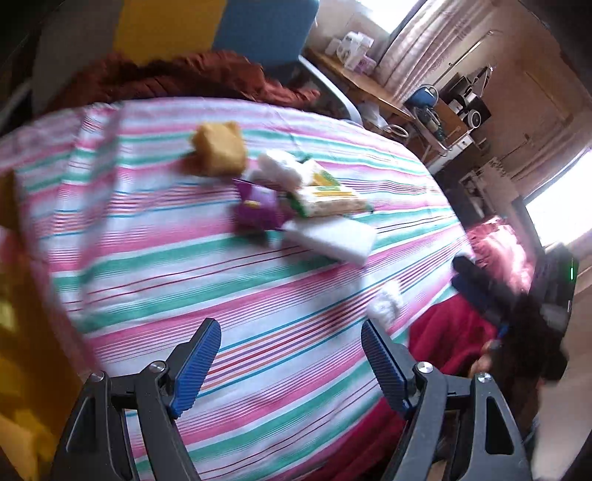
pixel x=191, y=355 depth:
8 centimetres
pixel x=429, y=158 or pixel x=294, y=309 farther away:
pixel x=429, y=158
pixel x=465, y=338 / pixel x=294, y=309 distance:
23 centimetres
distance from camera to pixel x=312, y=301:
23 centimetres
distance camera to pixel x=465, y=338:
22 centimetres
